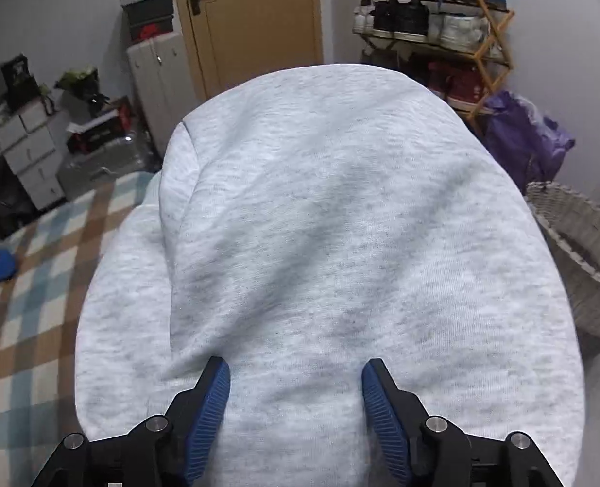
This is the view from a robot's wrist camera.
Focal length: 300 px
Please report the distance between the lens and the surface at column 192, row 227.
133 mm.
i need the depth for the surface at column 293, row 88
185 mm.
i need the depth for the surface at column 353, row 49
1578 mm.
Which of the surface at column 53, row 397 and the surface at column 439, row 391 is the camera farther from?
The surface at column 53, row 397.
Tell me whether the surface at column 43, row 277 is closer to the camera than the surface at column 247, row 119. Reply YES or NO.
NO.
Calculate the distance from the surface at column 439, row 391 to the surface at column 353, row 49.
1981 mm.
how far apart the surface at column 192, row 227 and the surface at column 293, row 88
120 mm.
